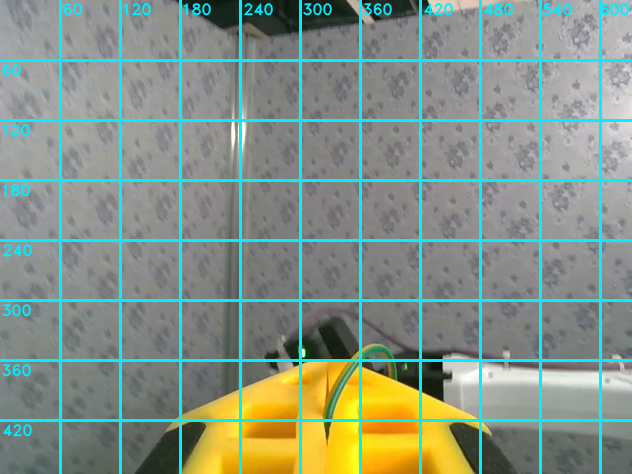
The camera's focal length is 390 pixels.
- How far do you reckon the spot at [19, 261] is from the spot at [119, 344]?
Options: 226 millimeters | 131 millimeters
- 226 millimeters
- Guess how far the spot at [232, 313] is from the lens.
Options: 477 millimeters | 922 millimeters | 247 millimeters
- 922 millimeters
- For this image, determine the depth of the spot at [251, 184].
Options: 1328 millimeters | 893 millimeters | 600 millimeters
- 893 millimeters
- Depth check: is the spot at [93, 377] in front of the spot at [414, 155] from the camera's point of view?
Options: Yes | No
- Yes
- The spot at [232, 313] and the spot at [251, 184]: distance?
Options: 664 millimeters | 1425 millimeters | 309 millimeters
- 309 millimeters
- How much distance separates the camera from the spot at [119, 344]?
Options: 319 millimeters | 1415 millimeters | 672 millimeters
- 672 millimeters
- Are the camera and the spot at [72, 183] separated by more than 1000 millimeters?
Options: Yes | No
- No
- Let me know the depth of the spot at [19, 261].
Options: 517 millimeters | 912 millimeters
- 517 millimeters
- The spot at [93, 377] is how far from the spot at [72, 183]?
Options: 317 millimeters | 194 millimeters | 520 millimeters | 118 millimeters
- 317 millimeters
